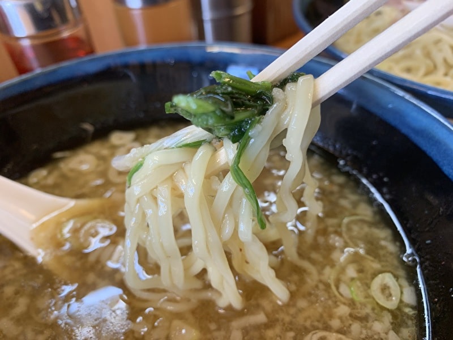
Input: quick check: the green leaf located at [243, 178] or the sliced green onion located at [386, 290] closer to cam?
Output: The green leaf
Input: quick check: the spot at pixel [375, 202] or the leafy green vegetable located at [231, 117] closer to cam?
Output: The leafy green vegetable located at [231, 117]
Input: quick check: the noodle bundle located at [214, 208] or the spot at pixel [384, 190] closer to cam?
Output: The noodle bundle located at [214, 208]
